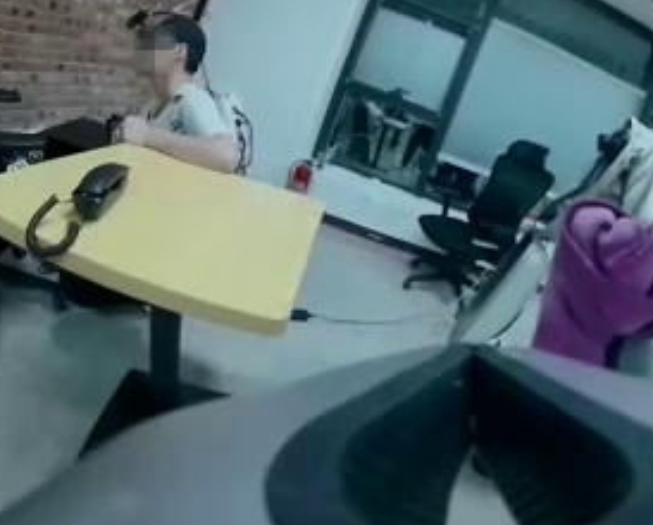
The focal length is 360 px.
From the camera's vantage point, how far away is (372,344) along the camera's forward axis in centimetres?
173.1

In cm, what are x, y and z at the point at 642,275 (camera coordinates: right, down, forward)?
(11.8, 1.2, 10.4)

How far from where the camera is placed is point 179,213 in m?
0.725

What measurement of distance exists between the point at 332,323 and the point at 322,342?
152mm

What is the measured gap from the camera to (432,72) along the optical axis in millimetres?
2423

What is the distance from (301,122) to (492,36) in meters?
1.633

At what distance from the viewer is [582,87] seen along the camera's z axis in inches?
82.29

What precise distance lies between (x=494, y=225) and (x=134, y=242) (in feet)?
6.862

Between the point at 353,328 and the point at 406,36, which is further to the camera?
the point at 406,36

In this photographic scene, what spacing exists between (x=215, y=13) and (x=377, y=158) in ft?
5.604

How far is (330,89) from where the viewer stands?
8.294ft

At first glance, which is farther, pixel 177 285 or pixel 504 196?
pixel 504 196

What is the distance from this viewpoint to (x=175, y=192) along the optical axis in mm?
812

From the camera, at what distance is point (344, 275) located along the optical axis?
2.245 metres

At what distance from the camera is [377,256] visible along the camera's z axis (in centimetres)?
257.5

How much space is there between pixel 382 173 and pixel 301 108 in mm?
825

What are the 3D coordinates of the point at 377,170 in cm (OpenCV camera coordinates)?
(39.4, -74.1, 286.3)

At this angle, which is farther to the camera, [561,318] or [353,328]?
[353,328]

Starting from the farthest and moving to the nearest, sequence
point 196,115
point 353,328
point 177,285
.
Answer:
point 353,328 > point 196,115 > point 177,285

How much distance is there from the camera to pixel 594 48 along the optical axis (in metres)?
1.948

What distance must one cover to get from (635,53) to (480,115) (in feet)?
5.042

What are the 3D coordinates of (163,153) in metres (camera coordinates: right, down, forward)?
(-0.477, -0.282, 1.025)

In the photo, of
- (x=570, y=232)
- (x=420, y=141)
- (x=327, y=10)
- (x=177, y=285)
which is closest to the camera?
(x=570, y=232)
